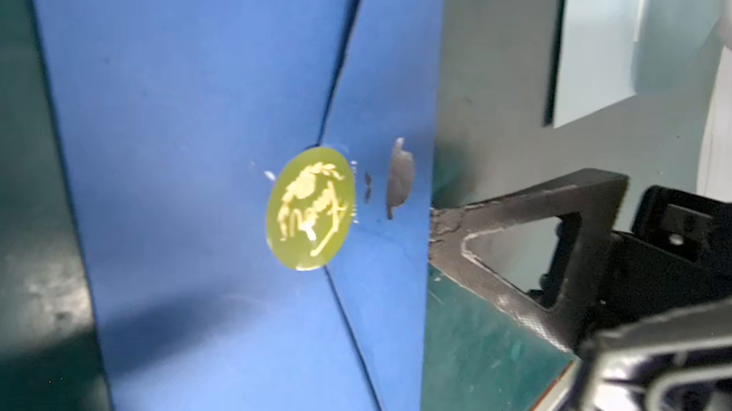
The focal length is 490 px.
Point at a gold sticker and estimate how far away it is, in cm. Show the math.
Pixel: (314, 189)
Endpoints: (296, 268), (327, 147)
Apparent size = √((327 - 296)² + (268 - 147)²) = 125 px
True size ≈ 3.1 cm
Depth = focal length × true size / apparent size = 490 × 3.1 / 125 = 12.2 cm
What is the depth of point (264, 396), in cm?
13.2
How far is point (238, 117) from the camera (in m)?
0.107
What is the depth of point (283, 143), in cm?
11.7
